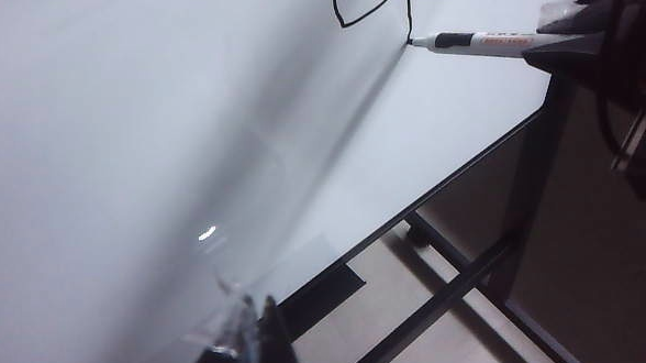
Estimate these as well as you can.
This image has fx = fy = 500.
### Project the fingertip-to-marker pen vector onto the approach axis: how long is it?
23.6cm.

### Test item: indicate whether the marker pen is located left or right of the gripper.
Right.

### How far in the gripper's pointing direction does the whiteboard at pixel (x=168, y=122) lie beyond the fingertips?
18.0cm.

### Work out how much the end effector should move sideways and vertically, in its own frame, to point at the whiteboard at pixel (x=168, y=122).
6.9cm to the left, then 6.1cm down.

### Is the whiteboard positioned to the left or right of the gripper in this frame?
Left.

